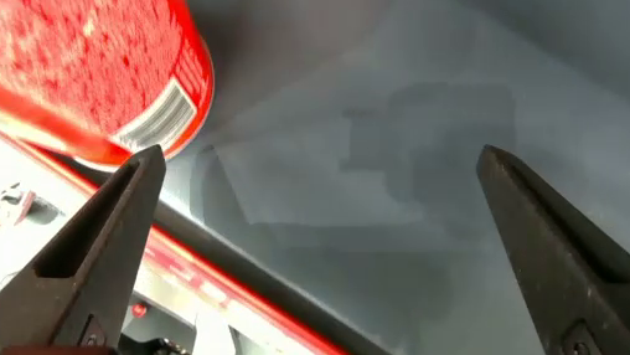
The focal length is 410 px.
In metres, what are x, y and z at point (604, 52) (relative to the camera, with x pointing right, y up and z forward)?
(0.120, 0.052, 0.177)

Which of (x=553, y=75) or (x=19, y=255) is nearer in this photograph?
(x=553, y=75)

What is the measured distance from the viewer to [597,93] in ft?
0.572

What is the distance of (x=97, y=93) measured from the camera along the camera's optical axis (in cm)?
10.5

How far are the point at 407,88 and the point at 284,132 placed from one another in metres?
0.053

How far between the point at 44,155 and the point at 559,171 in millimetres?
201

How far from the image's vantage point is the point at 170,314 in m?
0.889

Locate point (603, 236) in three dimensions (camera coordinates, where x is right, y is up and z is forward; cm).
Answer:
(6.2, -1.3, 9.1)

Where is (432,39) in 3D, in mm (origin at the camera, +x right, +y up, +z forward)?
(48, 57, 171)

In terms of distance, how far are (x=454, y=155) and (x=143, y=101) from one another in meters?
0.116

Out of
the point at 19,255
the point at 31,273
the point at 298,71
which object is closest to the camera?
the point at 31,273

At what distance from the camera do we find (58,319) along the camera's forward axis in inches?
2.60

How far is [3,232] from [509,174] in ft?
4.760

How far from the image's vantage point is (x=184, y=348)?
2.946ft

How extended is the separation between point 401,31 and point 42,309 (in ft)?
0.512

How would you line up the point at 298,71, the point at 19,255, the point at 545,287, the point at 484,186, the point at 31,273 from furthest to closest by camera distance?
the point at 19,255 → the point at 298,71 → the point at 484,186 → the point at 545,287 → the point at 31,273

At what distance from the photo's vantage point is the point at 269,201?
0.155 metres

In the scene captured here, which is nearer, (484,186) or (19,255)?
(484,186)

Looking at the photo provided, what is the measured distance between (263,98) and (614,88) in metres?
0.144

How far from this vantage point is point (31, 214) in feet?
3.811

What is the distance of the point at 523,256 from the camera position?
0.341 ft

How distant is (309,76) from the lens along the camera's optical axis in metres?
0.164
